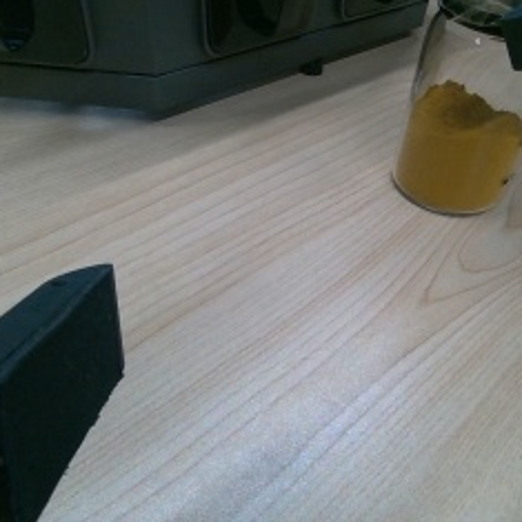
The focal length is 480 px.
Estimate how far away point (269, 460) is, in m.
0.14
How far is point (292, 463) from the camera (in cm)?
14.2
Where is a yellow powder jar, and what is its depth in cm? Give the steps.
Position in the image: (480, 101)
Endpoints: (420, 202), (500, 41)
Size in pixels = √((500 - 420)² + (202 - 41)²) = 180 px
Actual size ≈ 7.5 cm
Depth = focal length · actual size / size in pixels = 480 · 7.5 / 180 = 20.0 cm
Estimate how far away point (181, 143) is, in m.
0.26
